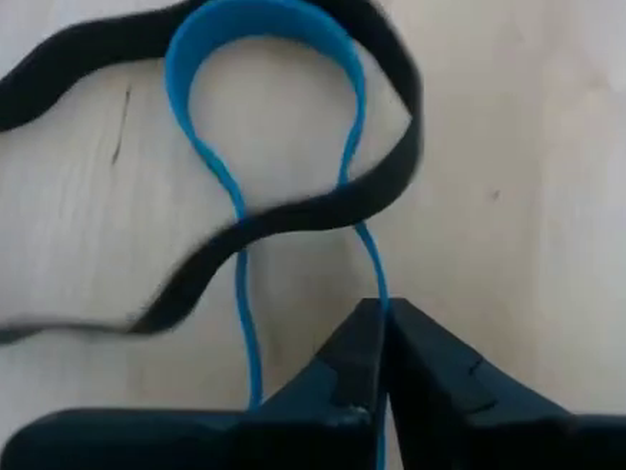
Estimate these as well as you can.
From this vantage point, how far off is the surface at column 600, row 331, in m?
0.119 meters.
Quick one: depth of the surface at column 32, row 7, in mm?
131 millimeters.
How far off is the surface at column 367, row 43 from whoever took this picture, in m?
0.129 meters.
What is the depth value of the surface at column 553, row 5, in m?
0.134 meters.
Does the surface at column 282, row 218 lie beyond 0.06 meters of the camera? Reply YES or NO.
YES.
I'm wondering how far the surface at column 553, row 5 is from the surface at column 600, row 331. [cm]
9.5 centimeters.
